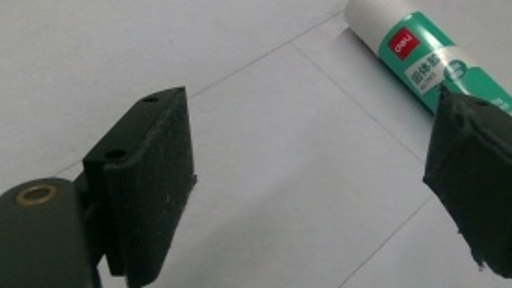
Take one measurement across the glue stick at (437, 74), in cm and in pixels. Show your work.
Actual size ≈ 2.5 cm
Opposite edges: (417, 97), (461, 50)
Size in pixels = √((461 − 417)² + (97 − 50)²) = 64 px
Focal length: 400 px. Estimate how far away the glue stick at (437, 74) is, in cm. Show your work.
Distance = focal length × actual size / size in pixels = 400 × 2.5 / 64 = 15.6 cm
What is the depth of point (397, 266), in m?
0.138
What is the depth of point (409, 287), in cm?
13.5
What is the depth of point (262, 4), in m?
0.195
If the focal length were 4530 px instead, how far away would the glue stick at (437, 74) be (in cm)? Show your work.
Distance = focal length × actual size / size in pixels = 4530 × 2.5 / 64 = 177.0 cm
